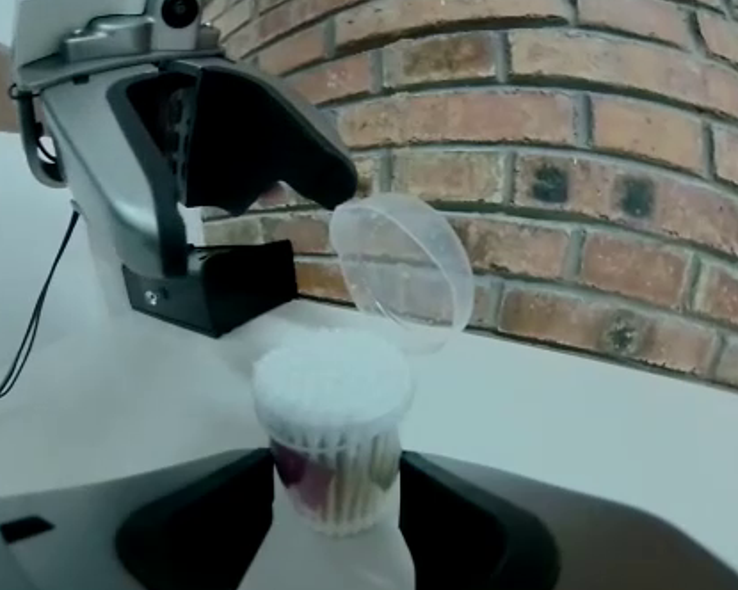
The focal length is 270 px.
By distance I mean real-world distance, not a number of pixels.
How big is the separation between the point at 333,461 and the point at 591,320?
0.27m

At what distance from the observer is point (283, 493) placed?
108 millimetres

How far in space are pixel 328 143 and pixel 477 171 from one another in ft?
0.57

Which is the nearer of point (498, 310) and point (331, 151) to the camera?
point (331, 151)

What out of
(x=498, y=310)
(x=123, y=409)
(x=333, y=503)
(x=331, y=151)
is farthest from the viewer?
(x=498, y=310)

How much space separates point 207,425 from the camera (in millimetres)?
146

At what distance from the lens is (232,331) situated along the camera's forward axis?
0.889 feet

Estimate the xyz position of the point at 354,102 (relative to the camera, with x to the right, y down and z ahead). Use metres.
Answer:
(-0.012, -0.210, 0.263)

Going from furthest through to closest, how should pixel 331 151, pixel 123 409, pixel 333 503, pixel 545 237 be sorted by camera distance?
pixel 545 237
pixel 123 409
pixel 331 151
pixel 333 503

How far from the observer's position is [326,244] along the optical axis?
0.33 meters

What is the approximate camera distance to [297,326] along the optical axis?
290 mm

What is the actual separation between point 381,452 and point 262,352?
0.632 feet

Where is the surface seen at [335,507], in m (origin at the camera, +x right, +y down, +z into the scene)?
(-0.010, 0.072, 0.074)

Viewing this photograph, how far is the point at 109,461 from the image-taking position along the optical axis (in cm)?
10.4

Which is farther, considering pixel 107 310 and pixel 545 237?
pixel 107 310

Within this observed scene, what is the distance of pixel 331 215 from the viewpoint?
31.4cm

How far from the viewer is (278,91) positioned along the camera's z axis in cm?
11.1

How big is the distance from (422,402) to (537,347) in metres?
0.15

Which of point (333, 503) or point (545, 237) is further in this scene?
point (545, 237)

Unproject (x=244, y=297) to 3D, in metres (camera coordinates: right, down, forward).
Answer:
(-0.140, 0.001, 0.284)

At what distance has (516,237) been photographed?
23.4 cm

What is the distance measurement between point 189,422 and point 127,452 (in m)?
0.05

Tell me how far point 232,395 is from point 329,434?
14.8cm
